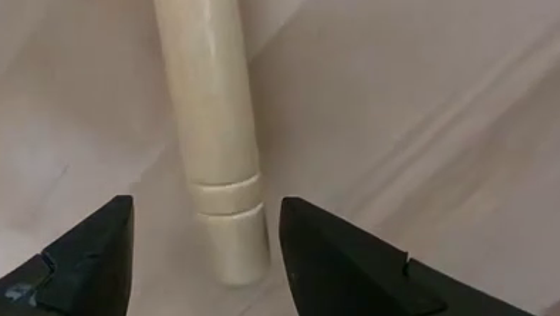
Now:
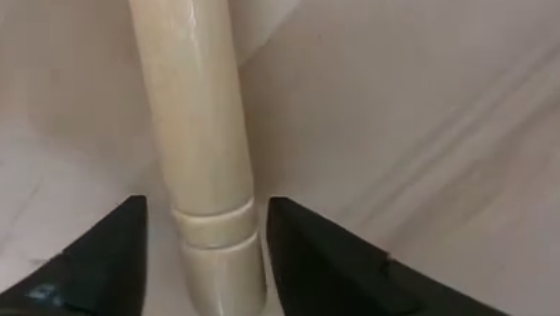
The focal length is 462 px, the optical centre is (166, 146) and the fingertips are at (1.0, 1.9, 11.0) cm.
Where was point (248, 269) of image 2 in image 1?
[254, 235]
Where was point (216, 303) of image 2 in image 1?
[226, 265]
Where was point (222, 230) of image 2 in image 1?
[231, 198]
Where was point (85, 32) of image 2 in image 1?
[111, 27]
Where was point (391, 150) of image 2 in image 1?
[386, 137]
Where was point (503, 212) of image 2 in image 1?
[491, 199]
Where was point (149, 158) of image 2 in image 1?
[163, 144]
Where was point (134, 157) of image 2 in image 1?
[149, 143]
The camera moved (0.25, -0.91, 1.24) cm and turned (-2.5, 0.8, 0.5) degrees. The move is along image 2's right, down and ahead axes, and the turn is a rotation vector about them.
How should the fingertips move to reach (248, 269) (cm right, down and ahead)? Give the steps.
Match in image 1: (254, 235)
Lens distortion: small
With the camera's turn undone = (254, 235) rotated by (2.5, -0.8, -0.5) degrees = (247, 213)
Shift in y = 213 - 269 = -56 px
Pixels from centre = 213 - 146 = 67 px
Depth = (focal length · move down - pixels from centre · move ahead) / shift = (462 · (-0.91) - 67 · 1.24) / (-56) = (-420.42 - 83.08) / (-56) = -503.5 / (-56) = 9.0 cm
Right of the camera = (x - centre x) · depth / focal length = (248 - 166) · 9.0 / 462 = 1.6 cm
Down from the camera = (y - centre y) · depth / focal length = (269 - 146) · 9.0 / 462 = 2.4 cm
Offset = (right, down, depth) - fingertips = (1.6, 2.4, 9.0) - (1.0, 1.9, 11.0) = (0.6, 0.5, -2.0) cm
If I closed now, would that point be between the fingertips? yes
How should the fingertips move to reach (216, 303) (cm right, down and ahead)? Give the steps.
Match in image 1: (226, 265)
Lens distortion: small
With the camera's turn undone = (226, 265) rotated by (2.5, -0.8, -0.5) degrees = (220, 243)
Shift in y = 243 - 303 = -60 px
Pixels from centre = 243 - 146 = 97 px
Depth = (focal length · move down - pixels from centre · move ahead) / shift = (462 · (-0.91) - 97 · 1.24) / (-60) = (-420.42 - 120.28) / (-60) = -540.7 / (-60) = 9.0 cm
Right of the camera = (x - centre x) · depth / focal length = (216 - 166) · 9.0 / 462 = 1.0 cm
Down from the camera = (y - centre y) · depth / focal length = (303 - 146) · 9.0 / 462 = 3.1 cm
Offset = (right, down, depth) - fingertips = (1.0, 3.1, 9.0) - (1.0, 1.9, 11.0) = (0.0, 1.2, -2.0) cm
If I closed now, would that point be between the fingertips? yes
